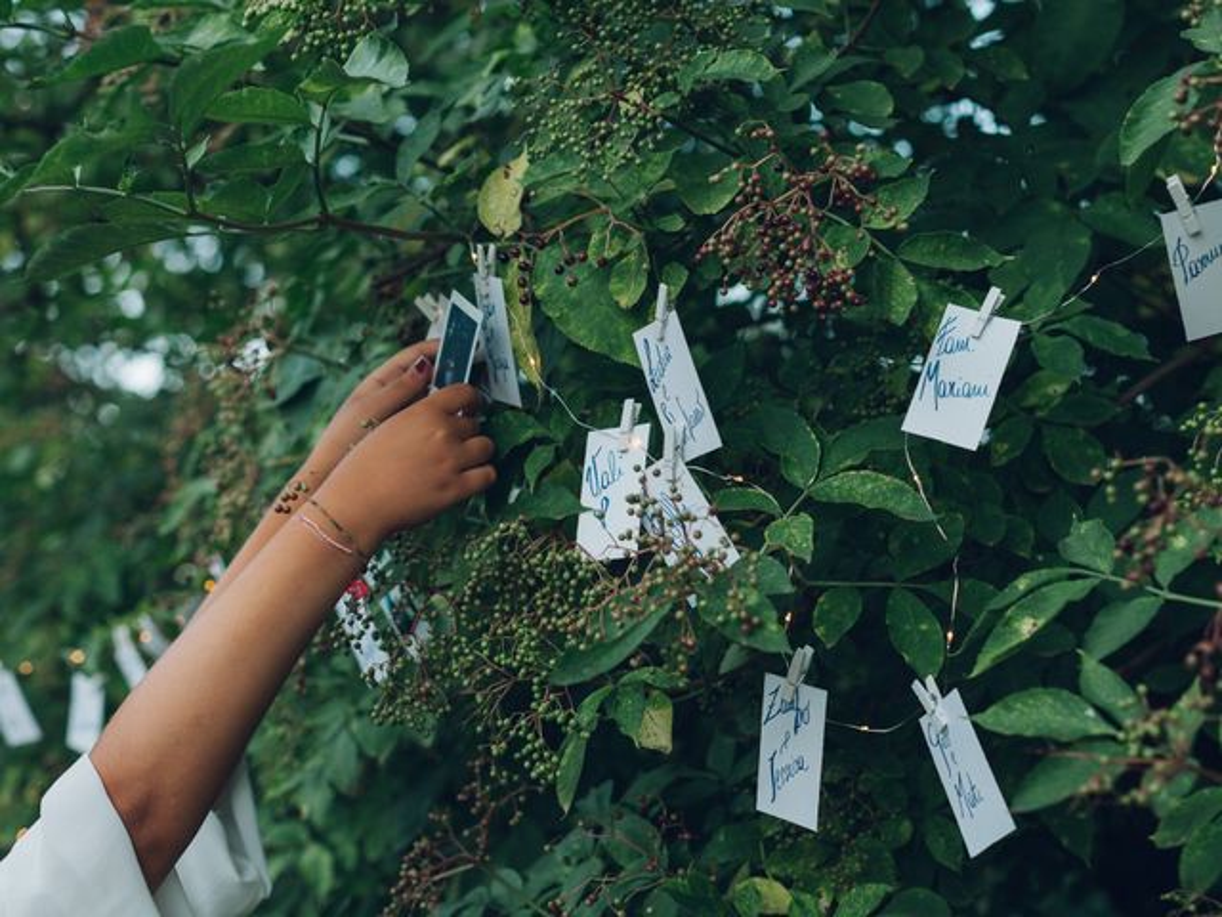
**Give your best guess for how wide the elderberry cluster @ x=793, y=228 is. Measure in m. Answer in a sentence.**
The real-world width of the elderberry cluster @ x=793, y=228 is close to 0.10 metres.

**How far is the elderberry cluster @ x=793, y=228 located from the green leaf @ x=94, y=247, in m? Answer in a sentence.**
Taking depth into account, the elderberry cluster @ x=793, y=228 and the green leaf @ x=94, y=247 are 0.44 metres apart.

**Tell me the distance between the camera and the elderberry cluster @ x=793, y=228. Measure in m. Answer in a sentence.**
The elderberry cluster @ x=793, y=228 lies at roughly 1.27 metres from the camera.

**What is the longest measurement of the green leaf @ x=94, y=247, in m? Answer in a sentence.**
From one end to the other, the green leaf @ x=94, y=247 is roughly 0.10 metres.

**Quick question, how long is the white paper card @ x=967, y=776, in m? Answer in a sentence.**
The longest side of the white paper card @ x=967, y=776 is approximately 0.09 metres.

